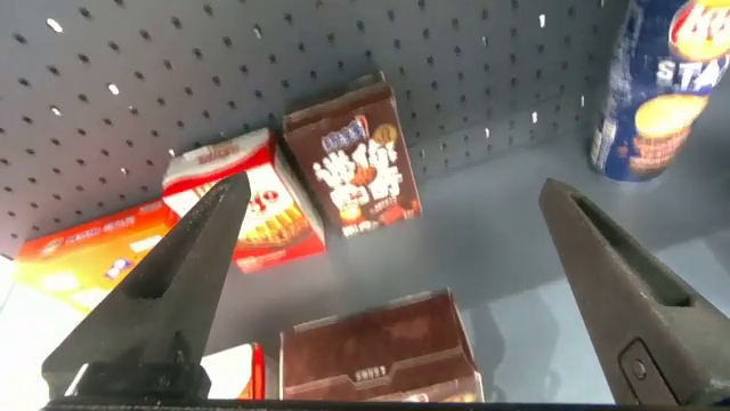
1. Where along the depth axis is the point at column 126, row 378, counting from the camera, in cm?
Roughly 6 centimetres.
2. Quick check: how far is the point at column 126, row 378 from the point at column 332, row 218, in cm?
Best guess: 32 centimetres.
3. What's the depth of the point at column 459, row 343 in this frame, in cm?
Looks like 15 centimetres.
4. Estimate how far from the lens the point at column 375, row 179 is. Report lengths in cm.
It's 34 centimetres away.
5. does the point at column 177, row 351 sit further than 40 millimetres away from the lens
yes
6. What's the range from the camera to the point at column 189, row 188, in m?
About 0.30 metres.
